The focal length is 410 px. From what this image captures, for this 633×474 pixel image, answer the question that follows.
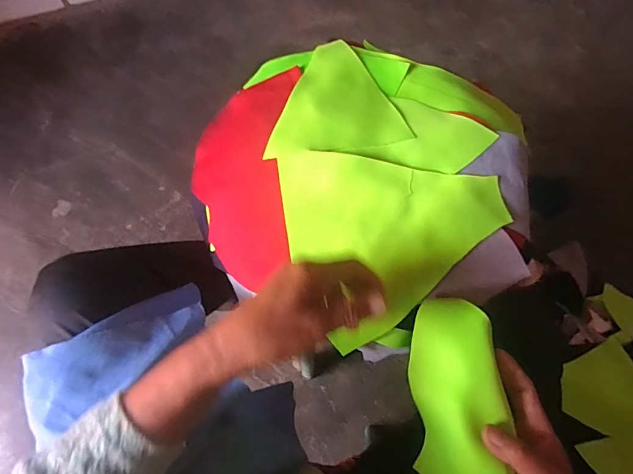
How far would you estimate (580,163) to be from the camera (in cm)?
86.7

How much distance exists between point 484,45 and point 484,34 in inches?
1.27

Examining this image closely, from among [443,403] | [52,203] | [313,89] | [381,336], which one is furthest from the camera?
[52,203]

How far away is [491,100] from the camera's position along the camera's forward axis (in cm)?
42.9

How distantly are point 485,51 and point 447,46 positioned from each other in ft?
0.302

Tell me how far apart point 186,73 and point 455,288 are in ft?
2.912

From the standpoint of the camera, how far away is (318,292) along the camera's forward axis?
285 millimetres

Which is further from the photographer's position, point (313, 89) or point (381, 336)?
point (313, 89)

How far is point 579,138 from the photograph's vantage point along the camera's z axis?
2.863 ft

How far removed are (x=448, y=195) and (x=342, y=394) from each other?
0.515 m

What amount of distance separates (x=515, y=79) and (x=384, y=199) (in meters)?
0.779

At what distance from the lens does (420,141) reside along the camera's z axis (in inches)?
16.13

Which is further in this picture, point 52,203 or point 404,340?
point 52,203

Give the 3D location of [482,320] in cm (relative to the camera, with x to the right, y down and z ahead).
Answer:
(13.8, 6.9, 33.8)

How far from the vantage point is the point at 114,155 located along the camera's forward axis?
932 millimetres

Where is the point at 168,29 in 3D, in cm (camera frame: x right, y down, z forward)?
(-36.6, -51.5, 103.3)

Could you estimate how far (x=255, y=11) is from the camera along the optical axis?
1021 mm

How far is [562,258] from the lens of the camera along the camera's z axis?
2.602ft

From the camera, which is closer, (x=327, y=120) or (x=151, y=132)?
(x=327, y=120)

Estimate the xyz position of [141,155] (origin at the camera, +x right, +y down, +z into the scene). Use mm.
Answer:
(-390, -181, 933)

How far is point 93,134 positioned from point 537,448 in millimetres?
1005

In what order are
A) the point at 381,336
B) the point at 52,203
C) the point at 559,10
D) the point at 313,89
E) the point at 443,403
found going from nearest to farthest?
the point at 443,403
the point at 381,336
the point at 313,89
the point at 52,203
the point at 559,10

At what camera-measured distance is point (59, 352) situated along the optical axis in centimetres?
38.4
